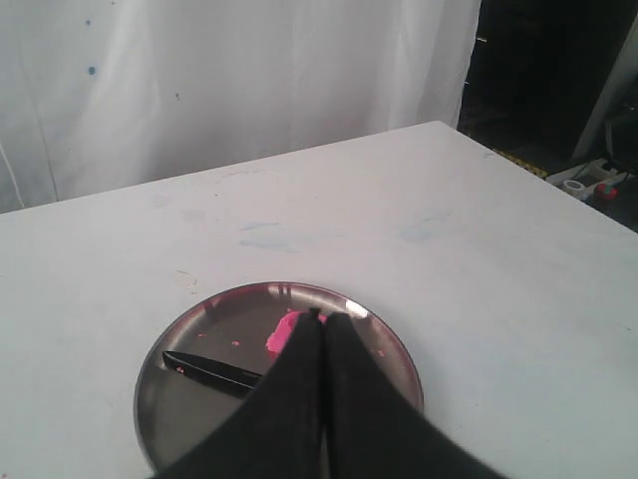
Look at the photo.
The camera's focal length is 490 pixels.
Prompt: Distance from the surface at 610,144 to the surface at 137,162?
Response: Approx. 100.5 in.

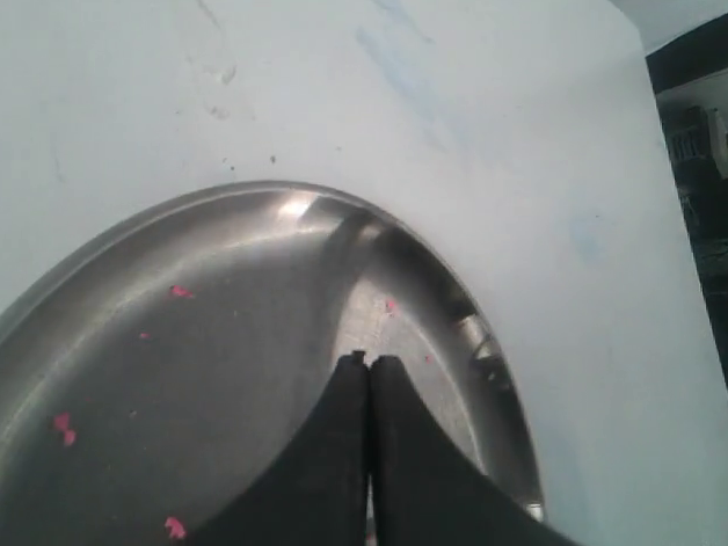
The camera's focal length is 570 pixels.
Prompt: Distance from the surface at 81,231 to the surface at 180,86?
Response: Approx. 2.6 in.

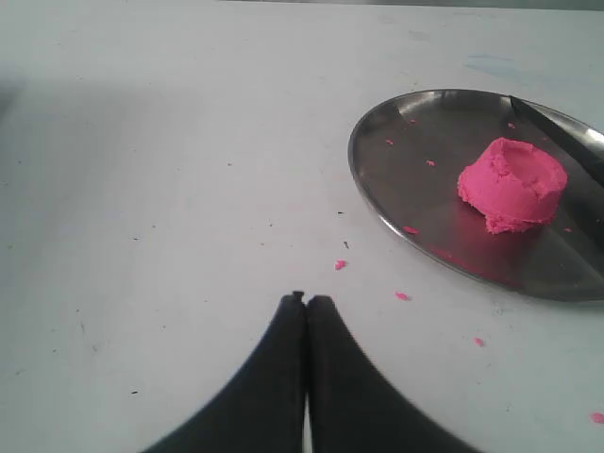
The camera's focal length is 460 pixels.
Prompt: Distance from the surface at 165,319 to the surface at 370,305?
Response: Approx. 4.7 in.

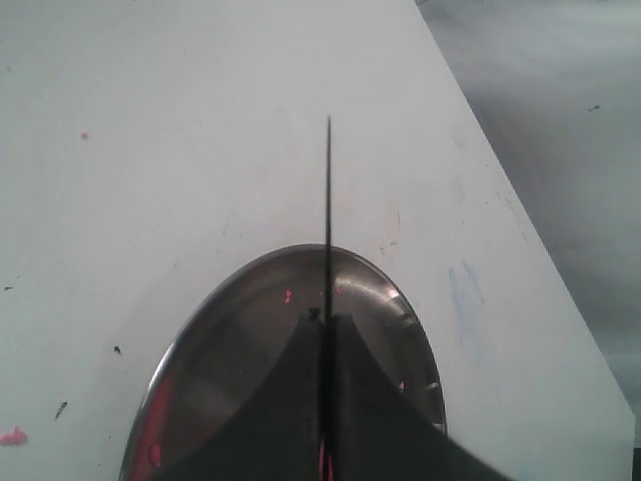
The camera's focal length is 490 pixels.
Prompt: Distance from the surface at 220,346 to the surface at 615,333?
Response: Approx. 30.2 in.

